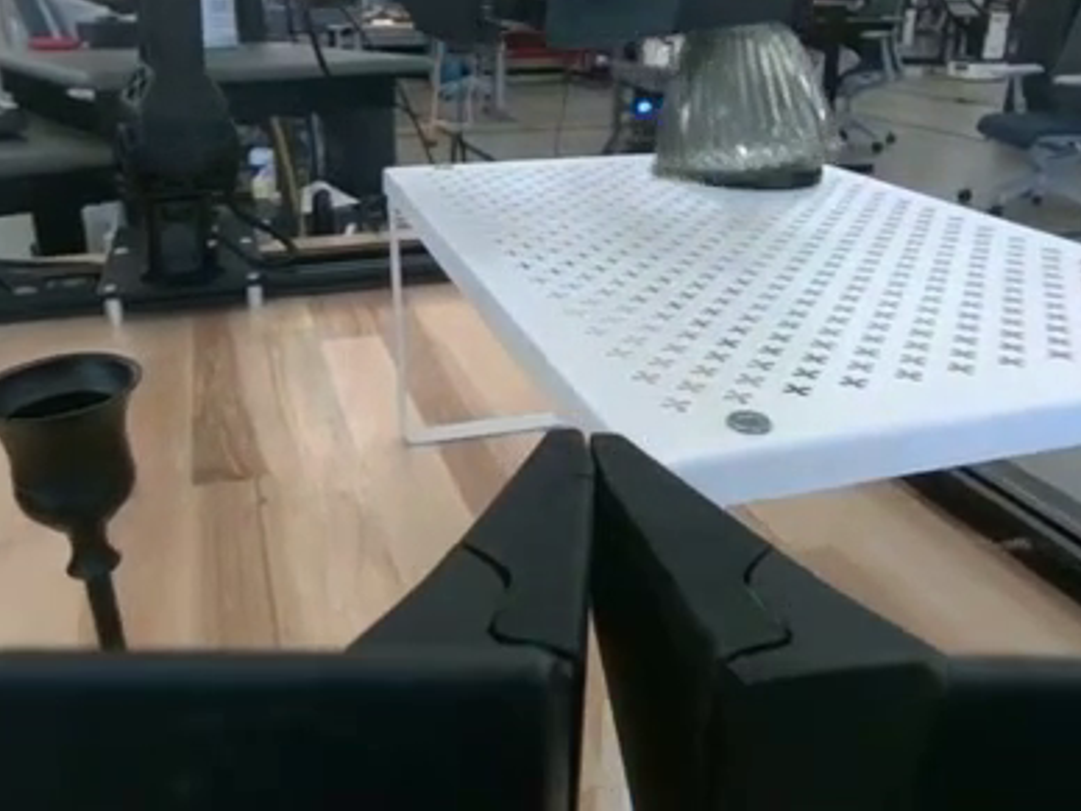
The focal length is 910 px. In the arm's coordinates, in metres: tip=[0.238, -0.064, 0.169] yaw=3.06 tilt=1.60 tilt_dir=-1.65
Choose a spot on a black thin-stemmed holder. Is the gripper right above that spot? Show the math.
Black thin-stemmed holder: pixel (71, 477)
Where the gripper would land: below the picture
Gap right in the picture ≈ -0.099 m
Gap up in the picture ≈ 0.064 m
Picture right, in the arm's axes = (cos(yaw), sin(yaw)) = (cos(3.06), sin(3.06)) = (-0.997, 0.082)
Picture up, in the arm's axes = (-sin(yaw), cos(yaw)) = (-0.082, -0.997)
Move = gap right × picture right + gap up × picture up = -0.099 × (-0.997, 0.082) + 0.064 × (-0.082, -0.997) = (0.093, -0.072) m
Goal = tip + move = (0.238, -0.064) + (0.093, -0.072) = (0.331, -0.136) m
Distance to move = √(0.093² + (-0.072)²) = 0.118 m
Lined up (within 0.02 m)? 0.118 ≥ 0.02, so no
